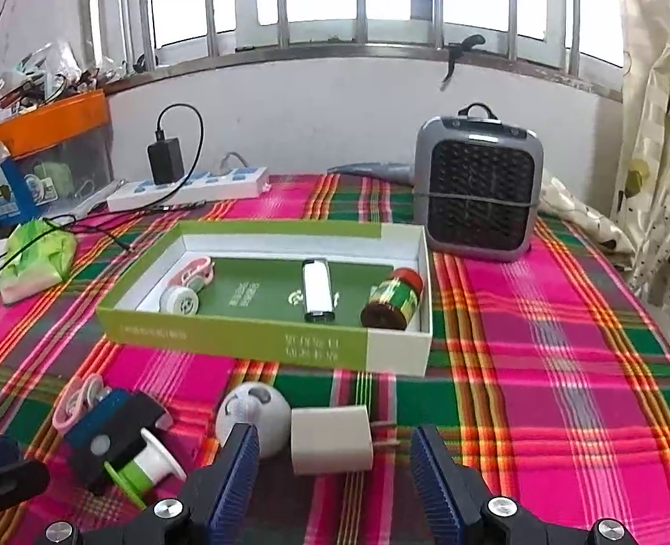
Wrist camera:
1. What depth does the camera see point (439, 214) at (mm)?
Roughly 333 mm
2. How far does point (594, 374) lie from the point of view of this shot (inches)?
Roughly 8.6 in
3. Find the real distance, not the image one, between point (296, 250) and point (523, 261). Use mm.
Roughly 224 mm
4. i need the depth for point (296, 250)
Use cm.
Roughly 35.8 cm
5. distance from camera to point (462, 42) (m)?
Roughly 0.593 m
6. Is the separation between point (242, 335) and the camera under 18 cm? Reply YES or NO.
NO
